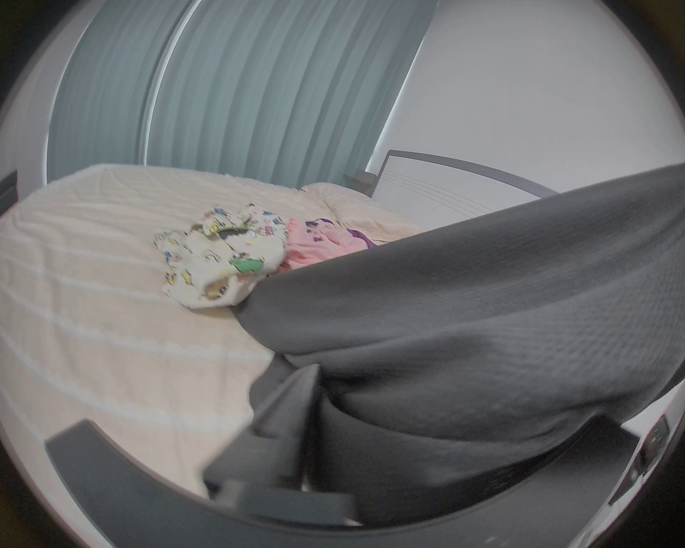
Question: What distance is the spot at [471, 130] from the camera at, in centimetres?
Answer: 59 cm

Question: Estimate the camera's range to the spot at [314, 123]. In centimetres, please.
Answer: 113 cm

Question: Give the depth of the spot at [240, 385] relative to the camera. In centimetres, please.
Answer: 16 cm

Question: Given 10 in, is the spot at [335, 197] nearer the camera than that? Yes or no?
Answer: no

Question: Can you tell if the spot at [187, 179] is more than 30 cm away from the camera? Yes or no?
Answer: yes

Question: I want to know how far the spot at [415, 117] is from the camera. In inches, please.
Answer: 37 in

